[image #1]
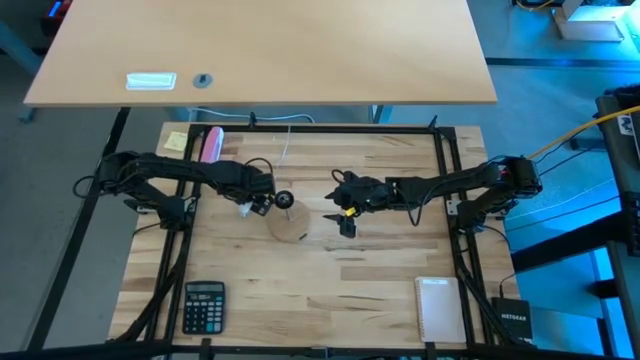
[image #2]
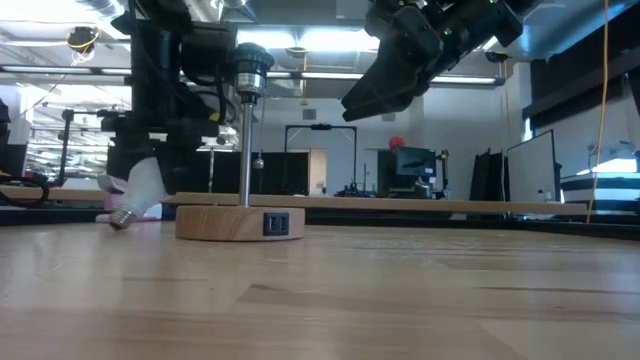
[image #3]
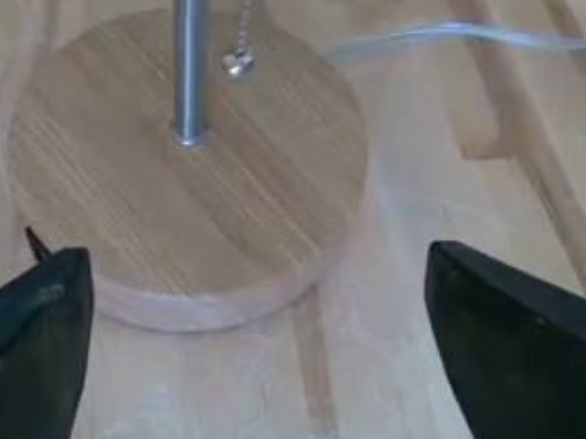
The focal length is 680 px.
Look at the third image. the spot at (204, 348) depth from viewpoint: 24.9 centimetres
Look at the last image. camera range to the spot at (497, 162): 31.4 centimetres
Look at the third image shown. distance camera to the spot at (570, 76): 34.7 centimetres
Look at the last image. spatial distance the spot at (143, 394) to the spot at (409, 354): 9.9 centimetres
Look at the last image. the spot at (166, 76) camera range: 27.2 centimetres
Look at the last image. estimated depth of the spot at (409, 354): 26.2 centimetres
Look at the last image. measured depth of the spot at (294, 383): 25.0 centimetres
